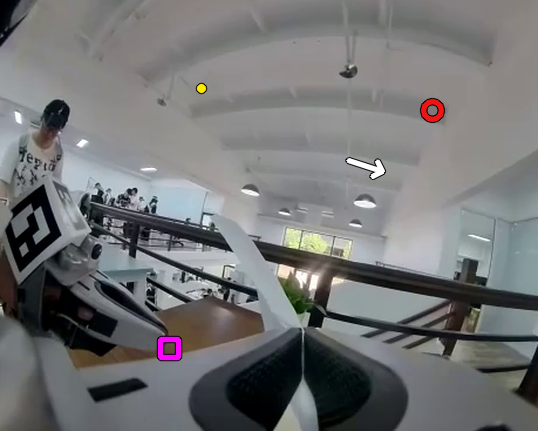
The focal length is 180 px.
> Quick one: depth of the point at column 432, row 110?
2.11 meters
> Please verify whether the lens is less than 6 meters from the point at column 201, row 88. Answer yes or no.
yes
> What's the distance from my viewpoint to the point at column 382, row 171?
3.99 meters
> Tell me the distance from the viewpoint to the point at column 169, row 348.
0.35 meters
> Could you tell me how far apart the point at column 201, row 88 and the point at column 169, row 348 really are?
4.21 meters
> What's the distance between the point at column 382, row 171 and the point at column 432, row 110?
2.02 meters
